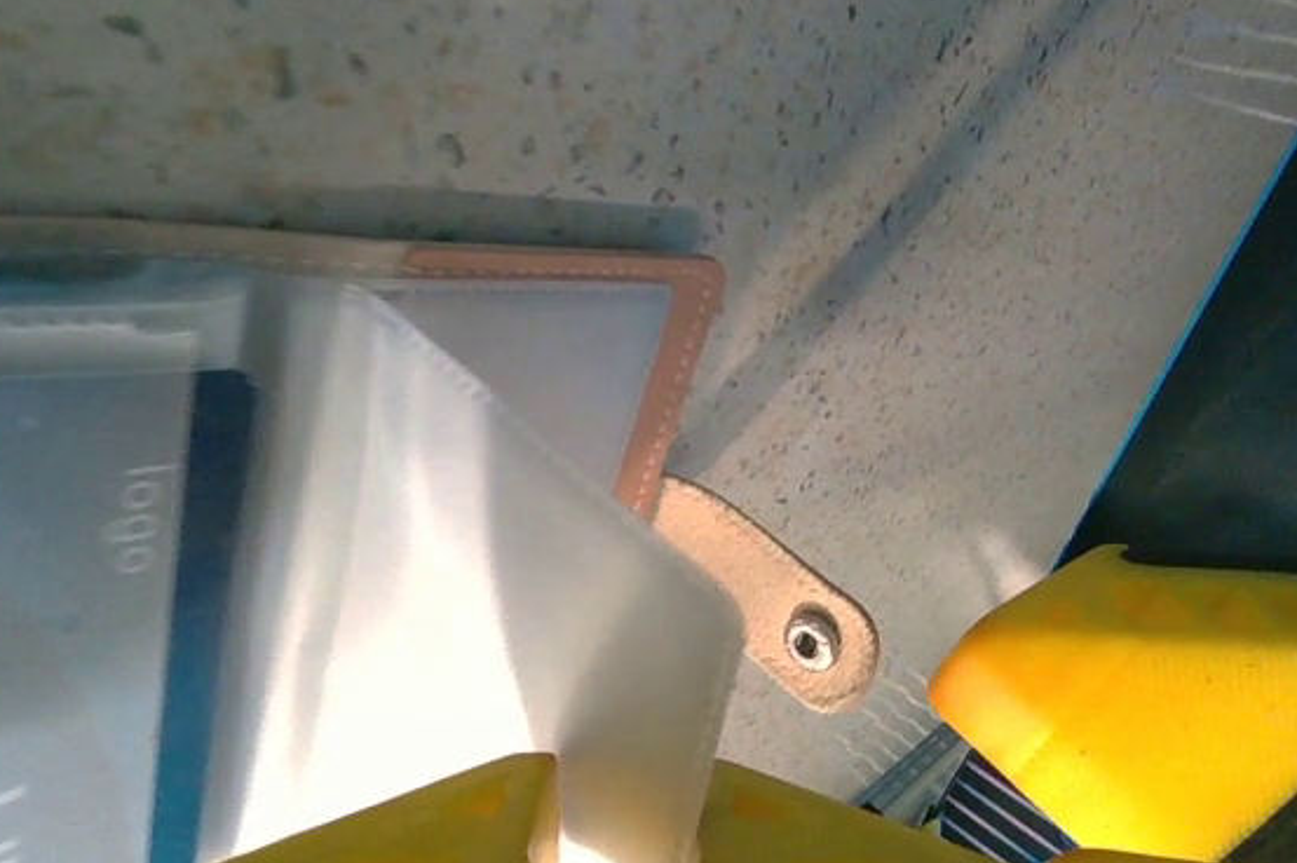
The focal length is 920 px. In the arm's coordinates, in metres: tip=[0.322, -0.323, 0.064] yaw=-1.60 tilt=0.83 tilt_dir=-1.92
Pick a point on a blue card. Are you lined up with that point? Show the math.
Blue card: at (15, 678)
Where the gripper would land if it went straight down: (333, 548)
Gap right in the picture ~ -0.037 m
Gap up in the picture ~ 0.020 m (measured in the arm's xy plane; from this camera angle, the point appears below the landing spot)
Picture right, in the arm's axes = (cos(yaw), sin(yaw)) = (cos(-1.60), sin(-1.60)) = (-0.029, -1.000)
Picture up, in the arm's axes = (-sin(yaw), cos(yaw)) = (1.000, -0.029)
Move = gap right * picture right + gap up * picture up = -0.037 * (-0.029, -1.000) + 0.020 * (1.000, -0.029) = (0.021, 0.036) m
Goal = tip + move = (0.322, -0.323) + (0.021, 0.036) = (0.343, -0.287) m
Distance to move = sqrt(0.021**2 + 0.036**2) = 0.042 m
Lined up (within 0.02 m)? 0.042 >= 0.02, so no
